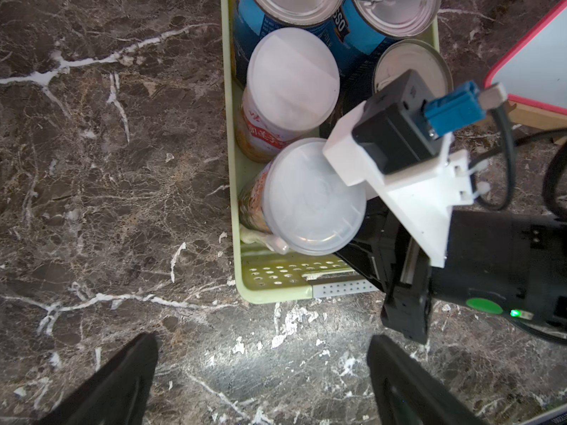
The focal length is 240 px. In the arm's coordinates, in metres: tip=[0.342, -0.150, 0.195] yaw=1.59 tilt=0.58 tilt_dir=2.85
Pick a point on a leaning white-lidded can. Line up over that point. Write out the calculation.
Leaning white-lidded can: at (313, 194)
Where the gripper would land: (237, 289)
Error right in the image ≈ 0.038 m
Error up in the image ≈ 0.063 m
Image right, in the arm's axes = (cos(yaw), sin(yaw)) = (cos(1.59), sin(1.59)) = (-0.019, 1.000)
Image up, in the arm's axes = (-sin(yaw), cos(yaw)) = (-1.000, -0.019)
Move = error right × image right + error up × image up = 0.038 × (-0.019, 1.000) + 0.063 × (-1.000, -0.019) = (-0.064, 0.037) m
New position = tip + move = (0.342, -0.150) + (-0.064, 0.037) = (0.278, -0.113) m
Length of the move = √((-0.064)² + 0.037²) = 0.074 m
Lined up already (within 0.02 m)? 0.074 ≥ 0.02, so no
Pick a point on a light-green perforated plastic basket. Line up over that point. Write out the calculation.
Light-green perforated plastic basket: at (275, 274)
Where the gripper would land: (237, 289)
Error right in the image ≈ 0.042 m
Error up in the image ≈ 0.003 m
Image right, in the arm's axes = (cos(yaw), sin(yaw)) = (cos(1.59), sin(1.59)) = (-0.019, 1.000)
Image up, in the arm's axes = (-sin(yaw), cos(yaw)) = (-1.000, -0.019)
Move = error right × image right + error up × image up = 0.042 × (-0.019, 1.000) + 0.003 × (-1.000, -0.019) = (-0.004, 0.042) m
New position = tip + move = (0.342, -0.150) + (-0.004, 0.042) = (0.338, -0.108) m
Length of the move = √((-0.004)² + 0.042²) = 0.042 m
Lined up already (within 0.02 m)? 0.042 ≥ 0.02, so no
